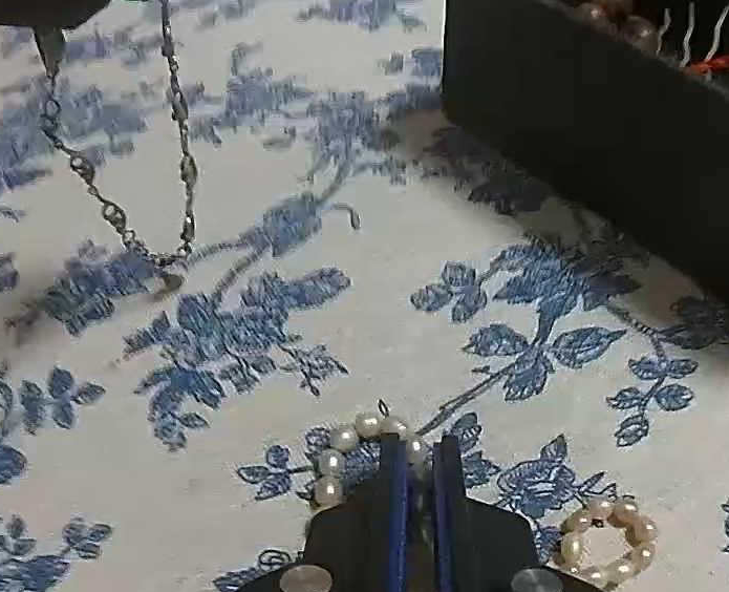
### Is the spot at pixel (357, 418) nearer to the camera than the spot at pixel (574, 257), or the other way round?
spot at pixel (357, 418)

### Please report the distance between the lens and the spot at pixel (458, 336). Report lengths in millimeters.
154

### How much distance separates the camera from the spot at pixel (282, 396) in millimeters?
146

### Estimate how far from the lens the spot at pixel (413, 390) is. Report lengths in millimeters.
145

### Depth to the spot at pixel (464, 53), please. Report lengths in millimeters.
177

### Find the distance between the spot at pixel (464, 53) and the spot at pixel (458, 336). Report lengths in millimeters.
83

